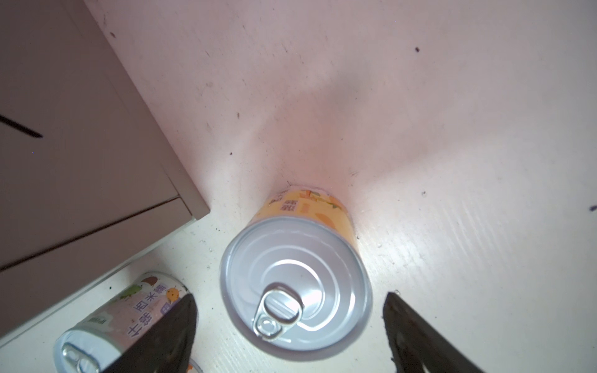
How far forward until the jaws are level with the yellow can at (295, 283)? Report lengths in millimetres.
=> About 7 millimetres.
